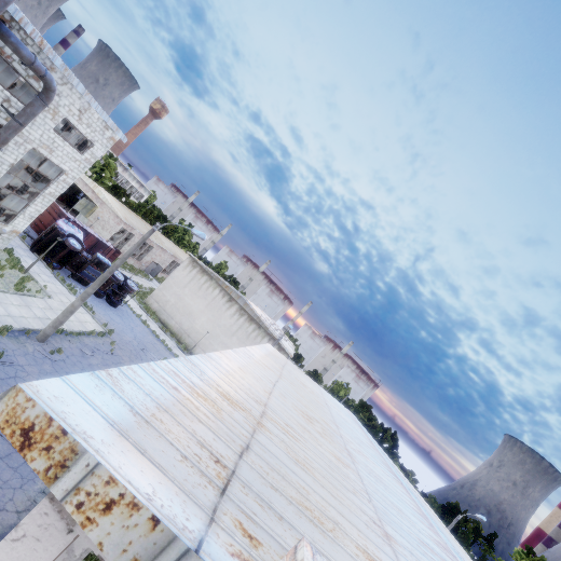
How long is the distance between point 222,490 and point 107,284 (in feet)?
103

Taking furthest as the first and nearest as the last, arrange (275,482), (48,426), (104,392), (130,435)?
(275,482), (104,392), (130,435), (48,426)

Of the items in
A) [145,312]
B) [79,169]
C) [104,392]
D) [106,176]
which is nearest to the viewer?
[104,392]

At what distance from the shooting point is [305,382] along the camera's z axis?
57.3 feet

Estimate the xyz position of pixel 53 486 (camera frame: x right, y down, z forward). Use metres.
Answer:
(-1.48, 1.34, 2.16)

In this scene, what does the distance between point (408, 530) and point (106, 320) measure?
27.1 m

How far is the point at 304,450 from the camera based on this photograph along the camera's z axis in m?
5.95

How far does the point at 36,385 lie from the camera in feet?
7.89

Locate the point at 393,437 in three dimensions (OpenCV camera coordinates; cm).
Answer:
(1827, 2562, 5456)

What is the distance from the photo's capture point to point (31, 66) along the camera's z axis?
1617 centimetres

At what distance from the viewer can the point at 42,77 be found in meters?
16.9

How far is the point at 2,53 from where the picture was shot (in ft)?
53.1

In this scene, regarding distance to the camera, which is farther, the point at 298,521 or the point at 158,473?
the point at 298,521

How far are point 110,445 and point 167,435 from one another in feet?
2.44

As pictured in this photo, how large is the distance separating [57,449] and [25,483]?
41.8ft

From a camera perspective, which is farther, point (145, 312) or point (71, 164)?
point (145, 312)

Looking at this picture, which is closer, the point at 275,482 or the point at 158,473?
the point at 158,473

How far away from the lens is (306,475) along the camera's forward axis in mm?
4855

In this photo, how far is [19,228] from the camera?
23403mm

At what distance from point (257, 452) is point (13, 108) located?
22.0 meters

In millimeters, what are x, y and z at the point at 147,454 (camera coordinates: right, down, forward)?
(-1038, 1364, 2603)

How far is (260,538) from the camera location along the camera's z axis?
267 cm

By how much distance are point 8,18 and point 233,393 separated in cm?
1956
